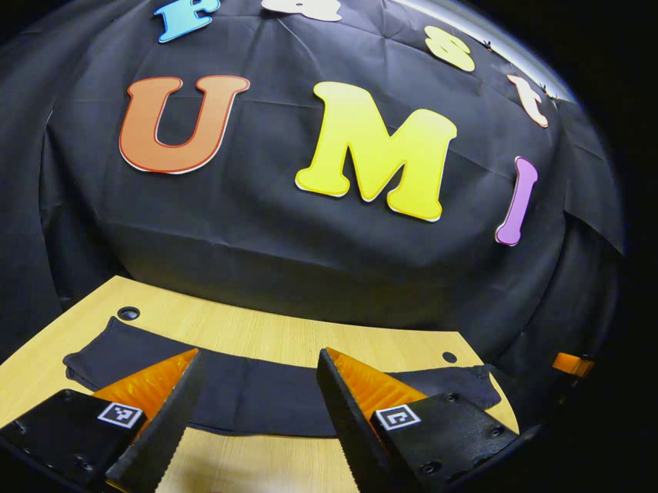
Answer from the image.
The estimated depth of the spot at pixel (x=351, y=189) from the camera is 485 millimeters.
The range from the camera to the pale wooden table at (x=272, y=332) is 520 millimeters.
Of the spot at pixel (x=379, y=378) and the spot at pixel (x=74, y=190), the one farther from the camera is the spot at pixel (x=74, y=190).
